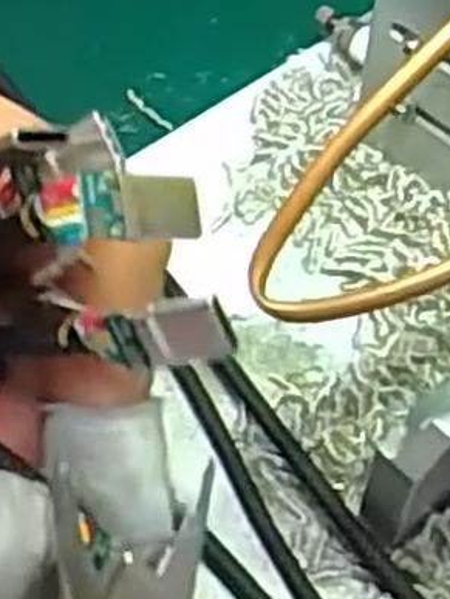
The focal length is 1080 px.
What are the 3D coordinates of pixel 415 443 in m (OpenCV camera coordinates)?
(0.034, 0.026, 0.197)

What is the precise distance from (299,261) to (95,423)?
0.465ft

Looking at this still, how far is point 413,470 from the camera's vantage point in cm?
19.8

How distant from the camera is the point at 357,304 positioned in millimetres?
176

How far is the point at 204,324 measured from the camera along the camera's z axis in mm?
123

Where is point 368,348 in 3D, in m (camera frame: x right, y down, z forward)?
(0.033, 0.011, 0.256)

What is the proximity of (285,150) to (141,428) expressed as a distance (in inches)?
6.47

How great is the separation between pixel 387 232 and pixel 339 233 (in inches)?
0.47

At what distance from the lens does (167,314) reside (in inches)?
4.83

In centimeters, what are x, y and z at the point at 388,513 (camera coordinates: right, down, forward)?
(3.3, 4.3, 22.0)

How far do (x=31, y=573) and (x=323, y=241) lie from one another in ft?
0.52

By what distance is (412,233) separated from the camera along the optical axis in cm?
27.3

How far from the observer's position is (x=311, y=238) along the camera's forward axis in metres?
0.27

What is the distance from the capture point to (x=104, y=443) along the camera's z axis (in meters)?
0.14

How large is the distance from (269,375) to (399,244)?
0.05m

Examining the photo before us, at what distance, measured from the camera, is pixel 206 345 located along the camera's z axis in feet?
0.41

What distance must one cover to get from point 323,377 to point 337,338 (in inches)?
0.49

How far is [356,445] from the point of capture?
23.5 cm
